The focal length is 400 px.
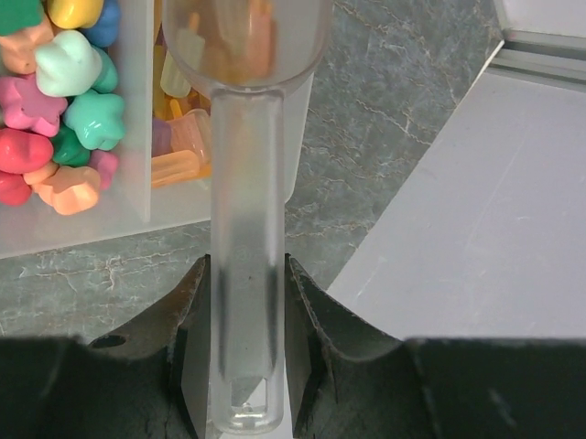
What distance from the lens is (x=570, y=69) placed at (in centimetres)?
35.3

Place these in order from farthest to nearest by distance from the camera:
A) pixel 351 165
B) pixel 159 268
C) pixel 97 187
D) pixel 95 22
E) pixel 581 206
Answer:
pixel 581 206 > pixel 351 165 > pixel 159 268 > pixel 97 187 > pixel 95 22

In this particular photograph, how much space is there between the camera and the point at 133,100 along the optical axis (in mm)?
142

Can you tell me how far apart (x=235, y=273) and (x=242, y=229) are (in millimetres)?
15

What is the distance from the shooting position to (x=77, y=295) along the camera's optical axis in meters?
0.210

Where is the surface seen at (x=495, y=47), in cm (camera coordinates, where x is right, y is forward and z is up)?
(17.0, 35.2, 14.6)

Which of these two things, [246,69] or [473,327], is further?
[473,327]

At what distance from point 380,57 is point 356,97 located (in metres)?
0.030

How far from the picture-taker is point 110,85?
14.7 centimetres

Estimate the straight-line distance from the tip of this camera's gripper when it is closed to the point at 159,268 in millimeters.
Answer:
112

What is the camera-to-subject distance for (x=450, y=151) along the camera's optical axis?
406 mm

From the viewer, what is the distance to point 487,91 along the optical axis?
0.401m

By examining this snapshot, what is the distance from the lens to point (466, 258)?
0.363m

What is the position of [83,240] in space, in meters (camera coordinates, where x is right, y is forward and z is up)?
(-0.077, 0.139, -0.008)

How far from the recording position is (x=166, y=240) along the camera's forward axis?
0.231m

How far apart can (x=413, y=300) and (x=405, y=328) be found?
1.06 inches

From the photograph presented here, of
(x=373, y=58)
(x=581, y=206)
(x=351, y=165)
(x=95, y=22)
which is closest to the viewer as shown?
(x=95, y=22)

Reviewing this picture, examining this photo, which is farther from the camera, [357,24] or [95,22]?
[357,24]

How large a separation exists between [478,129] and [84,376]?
0.423 meters

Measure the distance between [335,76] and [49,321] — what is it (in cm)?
22.4

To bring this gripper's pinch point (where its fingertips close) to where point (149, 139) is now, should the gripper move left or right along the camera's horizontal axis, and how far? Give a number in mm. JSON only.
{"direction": "left", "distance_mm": 36}

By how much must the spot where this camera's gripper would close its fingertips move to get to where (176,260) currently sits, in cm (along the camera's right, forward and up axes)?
(-5.7, 9.4, -0.8)

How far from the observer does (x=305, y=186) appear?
285 mm

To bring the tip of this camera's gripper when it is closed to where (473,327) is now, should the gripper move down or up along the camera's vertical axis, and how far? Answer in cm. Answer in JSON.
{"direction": "down", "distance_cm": 7.2}

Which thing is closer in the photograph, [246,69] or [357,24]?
[246,69]

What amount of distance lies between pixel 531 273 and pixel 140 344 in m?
0.340

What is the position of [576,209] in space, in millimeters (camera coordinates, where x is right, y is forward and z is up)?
(218, 328, 7)
